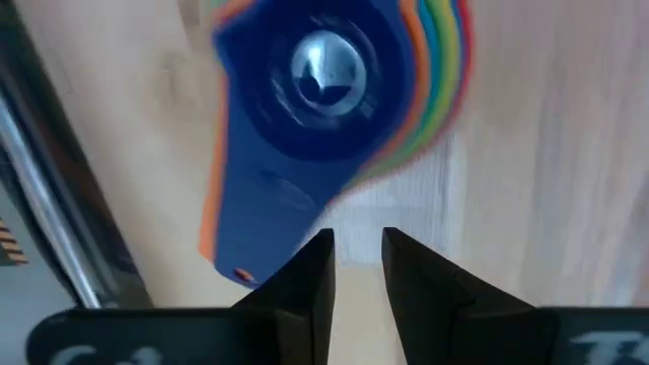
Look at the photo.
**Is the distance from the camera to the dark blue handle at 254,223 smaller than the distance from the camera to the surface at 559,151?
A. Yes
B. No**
B.

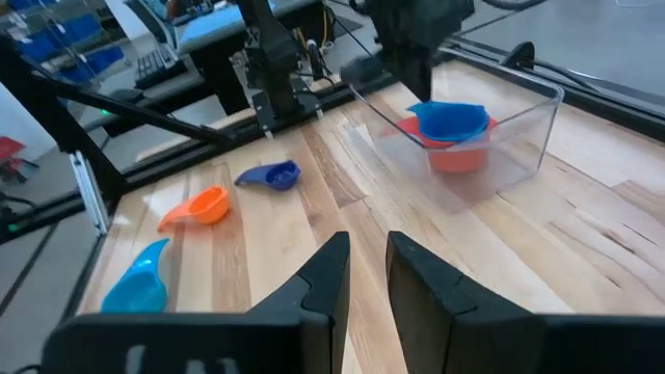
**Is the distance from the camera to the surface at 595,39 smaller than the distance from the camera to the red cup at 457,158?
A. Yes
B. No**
B.

